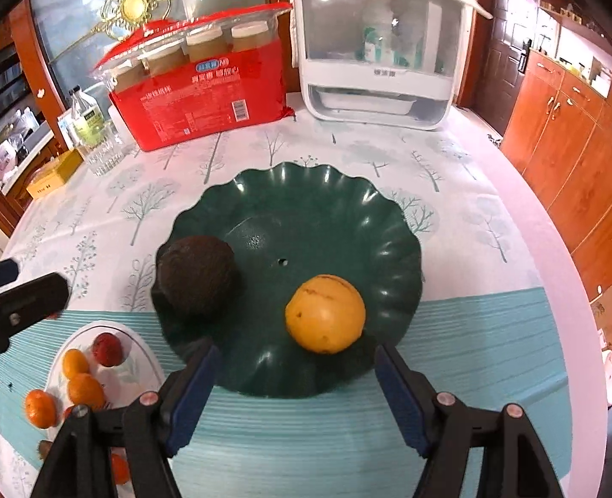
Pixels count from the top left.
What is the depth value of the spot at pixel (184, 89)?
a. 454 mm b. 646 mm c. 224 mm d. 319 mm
d.

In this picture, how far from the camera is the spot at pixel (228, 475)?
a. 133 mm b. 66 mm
a.

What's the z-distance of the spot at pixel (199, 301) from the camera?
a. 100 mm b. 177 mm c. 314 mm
b.

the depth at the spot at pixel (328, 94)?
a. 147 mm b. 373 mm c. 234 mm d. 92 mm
b.

